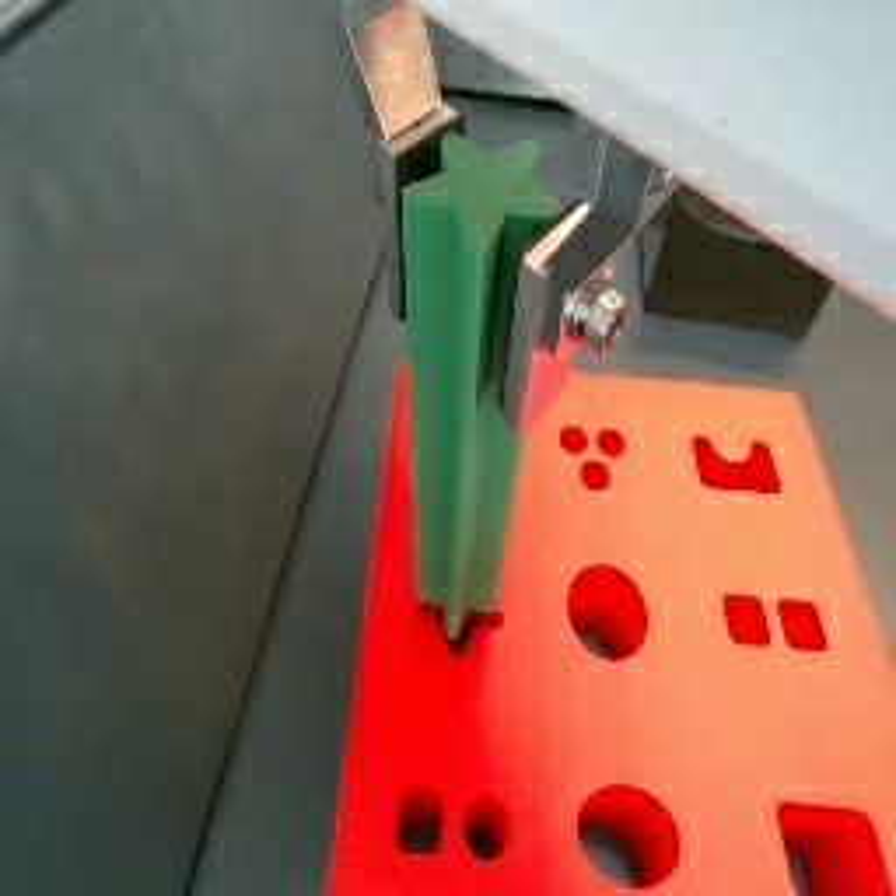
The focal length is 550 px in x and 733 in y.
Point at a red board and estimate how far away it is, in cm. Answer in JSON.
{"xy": [687, 659], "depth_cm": 23.4}
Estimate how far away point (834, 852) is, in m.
0.217
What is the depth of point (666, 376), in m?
0.384
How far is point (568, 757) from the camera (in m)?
0.215
